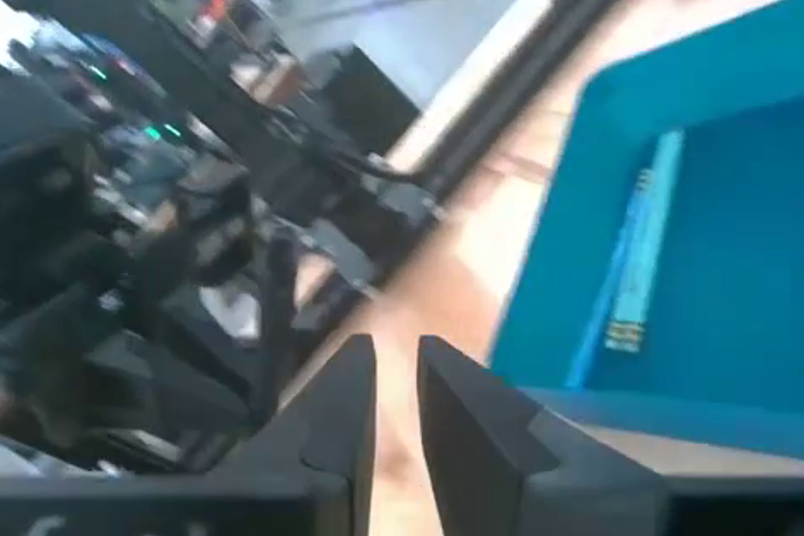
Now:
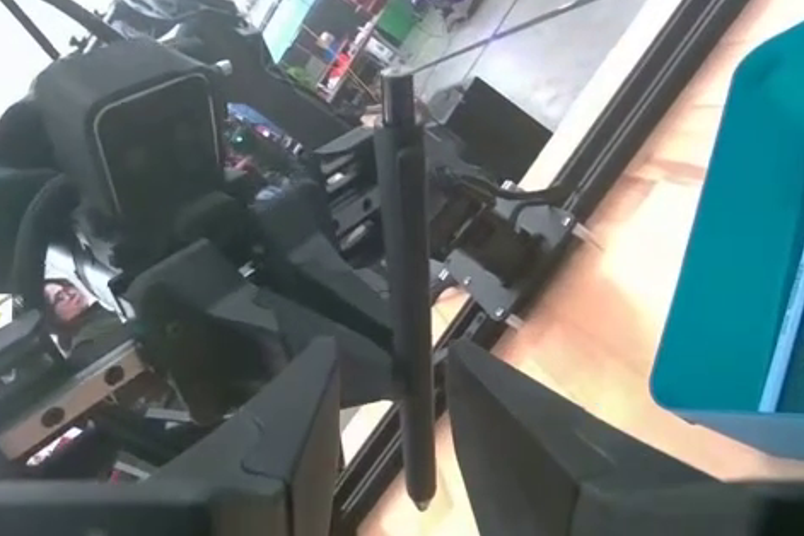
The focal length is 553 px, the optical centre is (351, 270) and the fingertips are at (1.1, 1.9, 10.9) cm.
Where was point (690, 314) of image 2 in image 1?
[529, 304]
